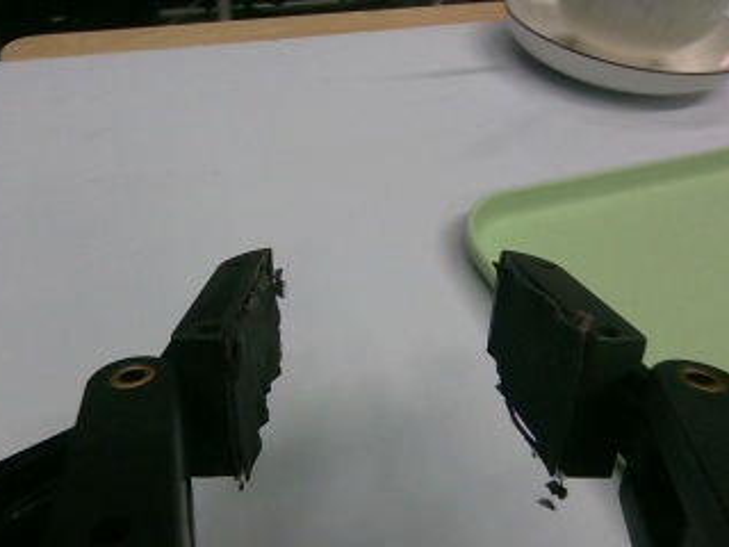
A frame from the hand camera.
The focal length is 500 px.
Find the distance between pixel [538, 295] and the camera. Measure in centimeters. 9.1 centimeters
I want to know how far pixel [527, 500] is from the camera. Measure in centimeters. 15.8 centimeters
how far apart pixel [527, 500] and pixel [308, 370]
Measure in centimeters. 8.4 centimeters
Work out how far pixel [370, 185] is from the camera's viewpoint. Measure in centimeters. 26.1 centimeters
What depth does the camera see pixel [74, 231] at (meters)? 0.218 meters
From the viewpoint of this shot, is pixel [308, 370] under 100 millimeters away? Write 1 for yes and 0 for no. 0
